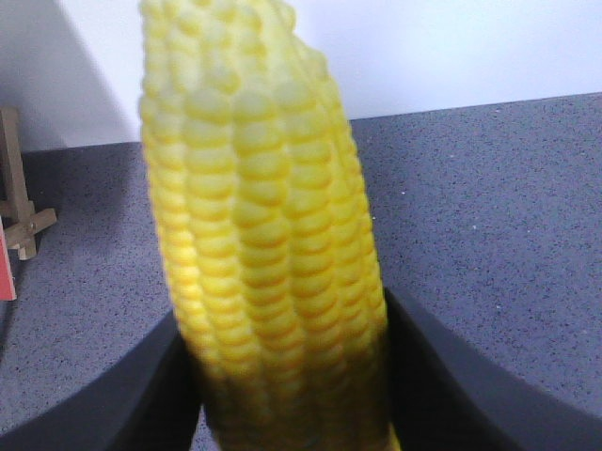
> If you measured straight from the small wooden stand at pixel (20, 188) to the surface at (347, 423) with a ruler, what would you get in mm? No need to be exact. Answer in a sentence.
Measured point to point, the small wooden stand at pixel (20, 188) and the surface at (347, 423) are 526 mm apart.
> Would you say the small wooden stand at pixel (20, 188) sits under 200 mm away from the camera? Reply YES or NO.
NO.
> What's the depth of the surface at (319, 133) in this frame in mm? No need to be exact. Answer in a sentence.
From the lens, the surface at (319, 133) is about 81 mm away.
> What is the depth value of the surface at (269, 363) in mm? No need to be exact. Answer in a sentence.
From where the picture was taken, the surface at (269, 363) is about 89 mm away.
> What's the range from the camera to the surface at (323, 140) in mm? No need to be exact. Answer in a sentence.
The z-distance from the camera to the surface at (323, 140) is 82 mm.
> Report the depth value at the surface at (37, 298). I need it in mm. No need to be exact. Answer in a sentence.
Looking through the camera, the surface at (37, 298) is about 505 mm away.
> Please report the distance between the lens and the surface at (318, 206). I need it in mm. No need to be exact. Answer in a sentence.
From where the picture was taken, the surface at (318, 206) is about 83 mm away.
